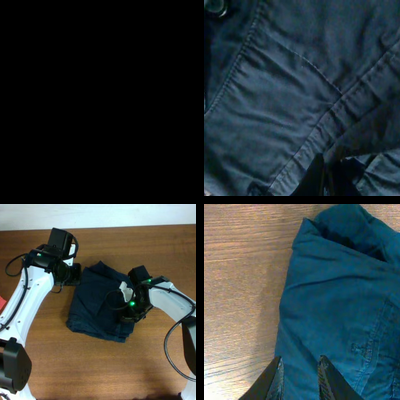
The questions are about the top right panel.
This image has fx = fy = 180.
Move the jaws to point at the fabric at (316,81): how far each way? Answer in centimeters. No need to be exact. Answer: left 1; up 3
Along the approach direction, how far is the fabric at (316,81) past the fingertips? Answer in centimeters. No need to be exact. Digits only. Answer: 3
